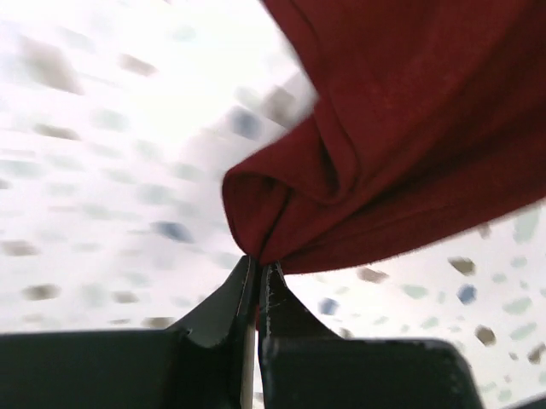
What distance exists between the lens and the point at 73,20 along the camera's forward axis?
16.5cm

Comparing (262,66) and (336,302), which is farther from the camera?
(336,302)

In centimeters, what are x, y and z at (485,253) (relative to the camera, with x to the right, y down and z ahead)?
(13.5, 3.0, 21.6)

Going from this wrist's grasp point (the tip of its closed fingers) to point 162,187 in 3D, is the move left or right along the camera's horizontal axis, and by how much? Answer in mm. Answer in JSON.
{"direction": "left", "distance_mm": 63}

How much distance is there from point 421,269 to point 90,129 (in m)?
0.225

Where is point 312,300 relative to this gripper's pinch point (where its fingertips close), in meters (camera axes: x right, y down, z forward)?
(0.033, 0.042, 0.090)

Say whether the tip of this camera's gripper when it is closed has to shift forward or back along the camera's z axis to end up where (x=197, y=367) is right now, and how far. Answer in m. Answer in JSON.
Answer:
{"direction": "back", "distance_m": 0.104}

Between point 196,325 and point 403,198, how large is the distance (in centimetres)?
13.9

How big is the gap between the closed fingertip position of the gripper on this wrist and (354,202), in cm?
6.1

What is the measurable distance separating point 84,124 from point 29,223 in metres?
0.085

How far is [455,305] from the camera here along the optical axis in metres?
0.235

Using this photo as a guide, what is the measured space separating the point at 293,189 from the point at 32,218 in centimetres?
17.6

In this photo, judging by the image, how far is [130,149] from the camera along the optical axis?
0.194 m

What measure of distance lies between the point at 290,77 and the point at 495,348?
252 mm

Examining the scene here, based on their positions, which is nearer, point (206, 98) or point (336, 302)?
point (206, 98)

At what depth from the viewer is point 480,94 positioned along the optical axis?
15.9 cm

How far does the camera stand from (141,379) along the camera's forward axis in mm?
30

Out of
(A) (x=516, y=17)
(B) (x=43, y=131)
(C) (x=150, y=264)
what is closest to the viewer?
(A) (x=516, y=17)

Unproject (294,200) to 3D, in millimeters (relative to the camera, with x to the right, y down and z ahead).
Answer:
(8, -3, 170)

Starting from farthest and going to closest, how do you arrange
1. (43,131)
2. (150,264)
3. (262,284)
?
(150,264) → (43,131) → (262,284)

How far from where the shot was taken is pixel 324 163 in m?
0.174

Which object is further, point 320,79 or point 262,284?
point 320,79

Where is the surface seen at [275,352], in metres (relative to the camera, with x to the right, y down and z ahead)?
(0.000, 0.014, 0.032)

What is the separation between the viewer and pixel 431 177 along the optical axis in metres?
0.175

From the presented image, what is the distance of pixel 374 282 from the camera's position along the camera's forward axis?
0.229m

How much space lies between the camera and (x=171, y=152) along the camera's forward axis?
194mm

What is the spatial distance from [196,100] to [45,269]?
0.168 m
